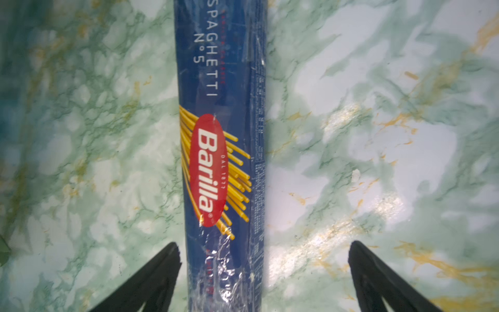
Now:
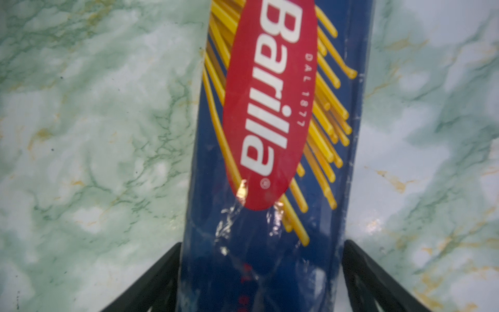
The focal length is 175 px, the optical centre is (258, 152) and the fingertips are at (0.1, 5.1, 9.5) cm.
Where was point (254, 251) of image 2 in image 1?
[209, 243]
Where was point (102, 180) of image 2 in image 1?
[148, 206]
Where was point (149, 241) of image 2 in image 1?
[176, 237]
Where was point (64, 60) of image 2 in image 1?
[117, 141]
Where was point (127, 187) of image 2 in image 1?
[161, 209]
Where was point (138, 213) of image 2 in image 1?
[168, 222]
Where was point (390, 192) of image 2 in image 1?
[297, 204]
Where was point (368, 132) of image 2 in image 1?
[282, 171]
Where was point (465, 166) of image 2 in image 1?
[338, 187]
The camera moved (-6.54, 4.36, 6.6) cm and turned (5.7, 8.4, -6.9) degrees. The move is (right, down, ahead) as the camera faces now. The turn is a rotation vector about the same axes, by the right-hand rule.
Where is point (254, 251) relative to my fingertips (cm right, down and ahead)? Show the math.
Same point in image 1: (209, 243)
Lens distortion: small
Without the rotation = (209, 243) rotated by (-5.7, -8.4, 6.9) degrees = (163, 264)
Disparity in x = 163 - 254 = -91 px
Pixels from centre = 163 - 258 = -95 px
Depth = (focal length · move right - pixels from centre · move ahead) / disparity = (175 · (-6.54) - (-95) · 6.6) / (-91) = (-1144.5 - (-627)) / (-91) = -517.5 / (-91) = 5.7 cm
Right of the camera ≈ -0.1 cm
Down from the camera ≈ 3.0 cm
From the fingertips = (right, down, depth) - fingertips = (-0.1, 3.0, 5.7) - (0.1, 5.1, 9.5) = (-0.2, -2.1, -3.8) cm
Between the fingers? no
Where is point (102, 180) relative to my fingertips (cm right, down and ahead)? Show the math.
Same point in image 1: (148, 206)
Lens distortion: small, but non-square pixels can throw off triangulation
Depth ≈ 11.4 cm
Right of the camera = (x - centre x) · depth / focal length = (102 - 258) · 11.4 / 175 = -10.2 cm
Down from the camera = (y - centre y) · depth / focal length = (180 - 152) · 11.4 / 175 = 1.8 cm
From the fingertips = (right, down, depth) - fingertips = (-10.2, 1.8, 11.4) - (0.1, 5.1, 9.5) = (-10.3, -3.3, 1.9) cm
Between the fingers? no
